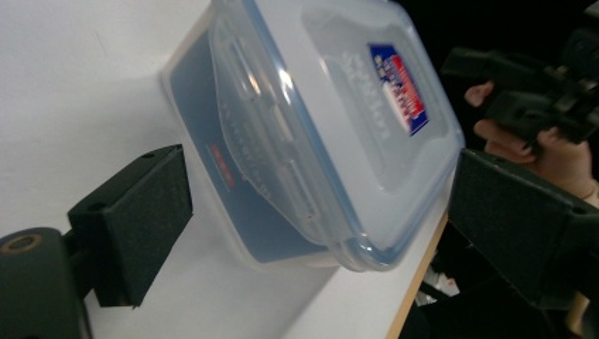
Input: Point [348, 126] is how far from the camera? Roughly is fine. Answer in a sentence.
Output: The photo places point [348, 126] at a depth of 5 inches.
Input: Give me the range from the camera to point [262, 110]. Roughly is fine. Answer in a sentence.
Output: From the viewpoint of this photo, point [262, 110] is 4 inches away.
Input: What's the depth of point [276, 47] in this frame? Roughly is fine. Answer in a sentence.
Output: Point [276, 47] appears at a camera distance of 4 inches.
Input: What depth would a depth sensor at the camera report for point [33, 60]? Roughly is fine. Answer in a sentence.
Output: Along the camera's viewing axis, point [33, 60] is 4 inches out.
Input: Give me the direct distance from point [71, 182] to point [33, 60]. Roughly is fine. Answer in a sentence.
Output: Point [71, 182] and point [33, 60] are 2 inches apart.
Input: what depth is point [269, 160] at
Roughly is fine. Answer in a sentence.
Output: Point [269, 160] sits 4 inches from the camera.
